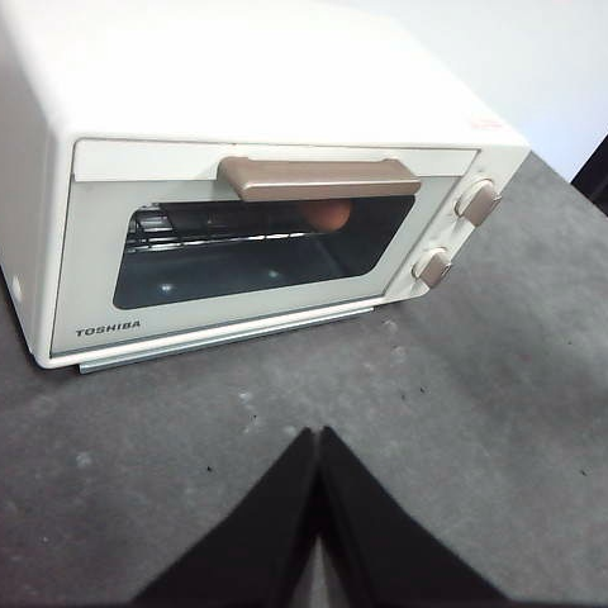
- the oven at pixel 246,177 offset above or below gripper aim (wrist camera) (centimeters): up by 3
